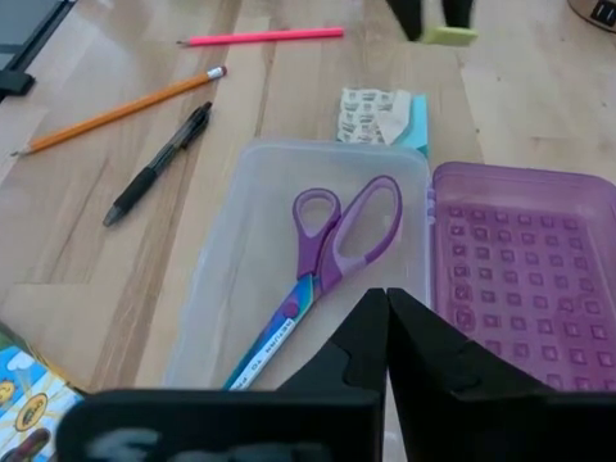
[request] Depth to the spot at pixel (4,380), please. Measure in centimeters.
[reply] about 21.3 cm
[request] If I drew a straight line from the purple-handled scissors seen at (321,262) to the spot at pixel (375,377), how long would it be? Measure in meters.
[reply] about 0.204 m
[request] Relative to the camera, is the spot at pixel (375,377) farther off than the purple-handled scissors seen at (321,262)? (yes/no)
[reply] no
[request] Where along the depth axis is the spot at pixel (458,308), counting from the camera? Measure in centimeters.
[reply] about 25.1 cm
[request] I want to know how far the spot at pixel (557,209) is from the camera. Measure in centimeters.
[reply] about 29.2 cm
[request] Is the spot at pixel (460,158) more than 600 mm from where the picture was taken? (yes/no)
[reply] no
